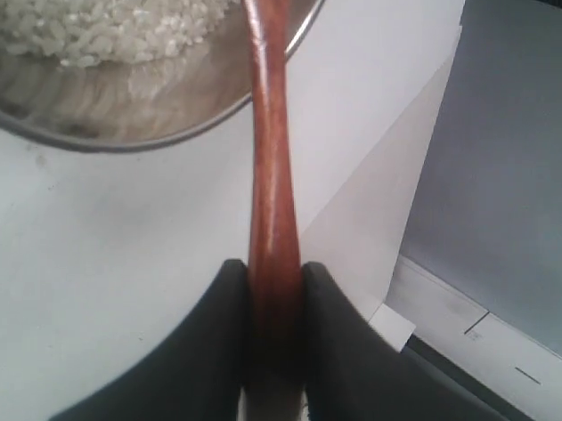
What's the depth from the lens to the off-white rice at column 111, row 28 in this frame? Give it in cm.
The camera is 12.9 centimetres from the off-white rice at column 111, row 28.

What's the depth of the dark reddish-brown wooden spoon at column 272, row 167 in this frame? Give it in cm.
The camera is 10.2 centimetres from the dark reddish-brown wooden spoon at column 272, row 167.

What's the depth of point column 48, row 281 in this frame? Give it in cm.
The camera is 21.6 centimetres from point column 48, row 281.

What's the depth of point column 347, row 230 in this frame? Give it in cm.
The camera is 60.5 centimetres from point column 347, row 230.

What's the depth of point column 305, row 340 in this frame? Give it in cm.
The camera is 10.4 centimetres from point column 305, row 340.

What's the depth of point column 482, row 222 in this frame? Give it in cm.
The camera is 144.5 centimetres from point column 482, row 222.

